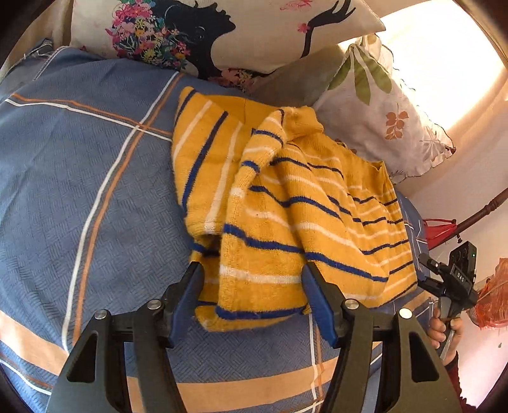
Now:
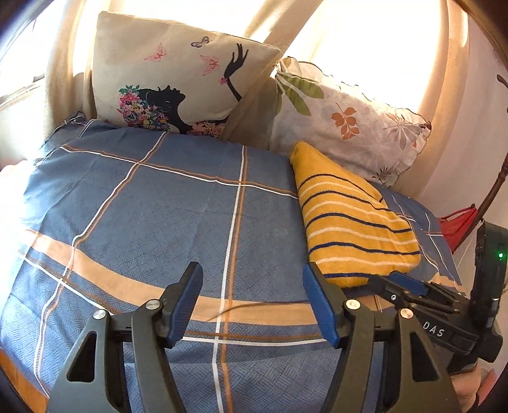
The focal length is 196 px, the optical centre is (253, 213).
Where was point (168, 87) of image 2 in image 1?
[214, 6]
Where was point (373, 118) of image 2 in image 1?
[417, 128]
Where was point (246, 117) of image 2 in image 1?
[286, 76]
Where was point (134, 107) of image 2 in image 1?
[137, 27]
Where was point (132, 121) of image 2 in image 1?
[126, 49]
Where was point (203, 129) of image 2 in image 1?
[235, 79]
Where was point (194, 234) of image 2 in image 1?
hidden
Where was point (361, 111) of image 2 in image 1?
[412, 119]
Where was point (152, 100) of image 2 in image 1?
[174, 20]
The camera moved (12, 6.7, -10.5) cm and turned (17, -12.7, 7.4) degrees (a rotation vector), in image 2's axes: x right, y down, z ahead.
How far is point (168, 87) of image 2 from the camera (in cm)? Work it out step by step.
Match in image 1: (214, 6)
Lens distortion: too large to triangulate
Depth by eye ≈ 27.5 cm
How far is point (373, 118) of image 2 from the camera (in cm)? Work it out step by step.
Match in image 1: (417, 128)
Lens distortion: too large to triangulate
Depth by eye ≈ 36.0 cm
